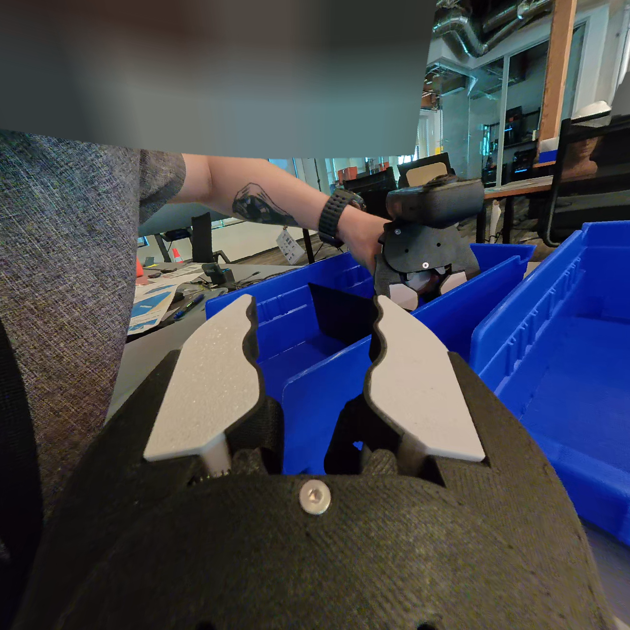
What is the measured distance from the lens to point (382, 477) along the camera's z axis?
0.174 ft

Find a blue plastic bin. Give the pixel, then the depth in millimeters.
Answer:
[317,392], 149 millimeters

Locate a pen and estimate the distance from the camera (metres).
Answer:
(189, 305), 0.697 metres

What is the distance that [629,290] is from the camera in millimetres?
274

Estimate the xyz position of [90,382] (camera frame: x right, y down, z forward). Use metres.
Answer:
(-0.169, 0.051, 0.199)

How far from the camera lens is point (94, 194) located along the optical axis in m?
0.19

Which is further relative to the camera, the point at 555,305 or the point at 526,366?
the point at 555,305

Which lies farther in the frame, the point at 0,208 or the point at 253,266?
the point at 253,266

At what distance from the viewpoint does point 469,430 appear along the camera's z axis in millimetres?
66

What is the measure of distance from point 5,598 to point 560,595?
262 mm

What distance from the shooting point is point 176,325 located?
56.5 centimetres

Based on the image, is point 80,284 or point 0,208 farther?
point 80,284

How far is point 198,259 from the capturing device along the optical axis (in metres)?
2.36

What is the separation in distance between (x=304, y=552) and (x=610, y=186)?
218.2 centimetres

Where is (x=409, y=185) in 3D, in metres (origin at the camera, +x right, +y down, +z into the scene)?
(0.877, -1.203, 2.450)

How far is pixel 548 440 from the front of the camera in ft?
0.44

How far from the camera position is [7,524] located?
0.453ft

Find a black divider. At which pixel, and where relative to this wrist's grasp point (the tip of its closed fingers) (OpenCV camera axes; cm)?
(341, 317), offset (3.2, 1.1, 18.0)

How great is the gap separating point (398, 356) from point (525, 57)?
7284 millimetres

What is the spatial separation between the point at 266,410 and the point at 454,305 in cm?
17.7
